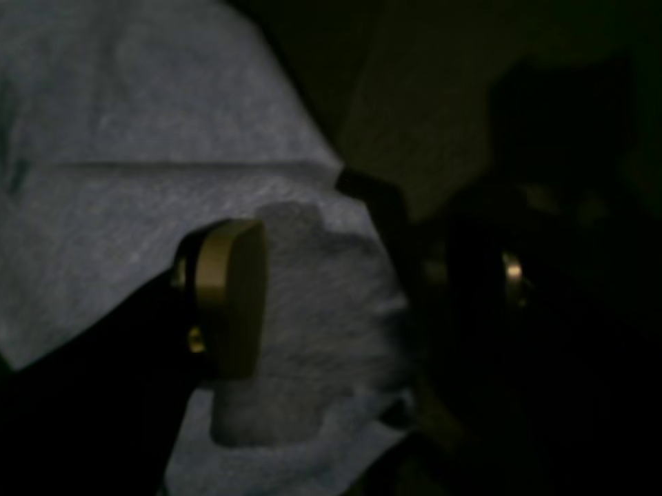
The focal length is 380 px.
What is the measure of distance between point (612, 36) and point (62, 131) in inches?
9.57

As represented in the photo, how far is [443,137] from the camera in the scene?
15.7 centimetres

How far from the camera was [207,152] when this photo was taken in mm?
177

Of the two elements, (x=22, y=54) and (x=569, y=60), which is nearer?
(x=569, y=60)

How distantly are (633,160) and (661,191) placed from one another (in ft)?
0.050

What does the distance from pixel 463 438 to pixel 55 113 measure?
0.793 feet

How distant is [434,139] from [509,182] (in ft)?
0.117

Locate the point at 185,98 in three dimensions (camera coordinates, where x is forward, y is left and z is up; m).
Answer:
(0.176, 0.066, 0.068)

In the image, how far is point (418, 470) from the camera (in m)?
0.163

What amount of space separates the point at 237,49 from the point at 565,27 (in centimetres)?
13.5

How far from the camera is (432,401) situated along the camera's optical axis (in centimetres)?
16.1

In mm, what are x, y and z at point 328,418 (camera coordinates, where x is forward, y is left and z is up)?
(160, 1, -72)

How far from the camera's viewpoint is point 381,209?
0.165 metres

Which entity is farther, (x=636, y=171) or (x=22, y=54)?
(x=22, y=54)

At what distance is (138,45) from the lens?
178mm

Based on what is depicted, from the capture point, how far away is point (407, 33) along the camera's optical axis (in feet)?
0.525

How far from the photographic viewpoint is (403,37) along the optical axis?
161mm

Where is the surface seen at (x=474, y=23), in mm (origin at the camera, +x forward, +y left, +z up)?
(152, -59, 92)

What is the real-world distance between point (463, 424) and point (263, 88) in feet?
0.555

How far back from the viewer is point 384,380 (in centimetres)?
15.8
